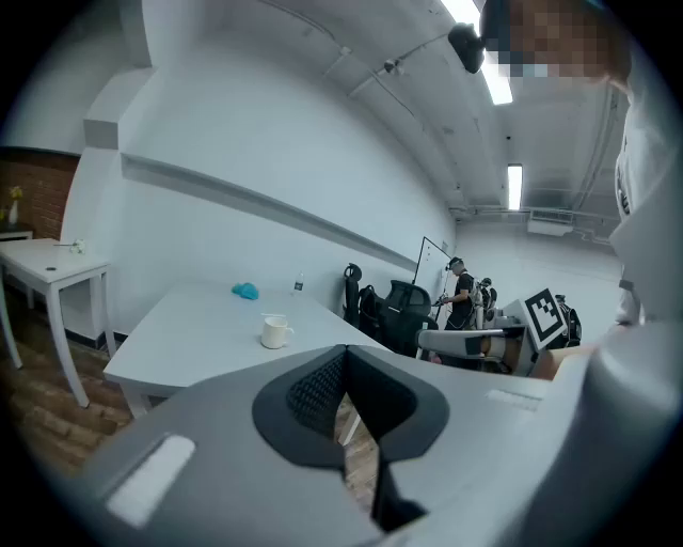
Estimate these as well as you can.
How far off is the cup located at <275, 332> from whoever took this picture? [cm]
51.1 cm

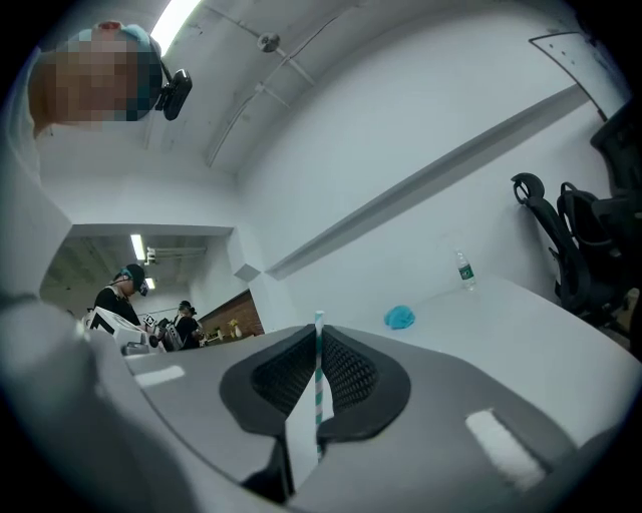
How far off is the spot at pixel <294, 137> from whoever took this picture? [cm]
136.2 cm

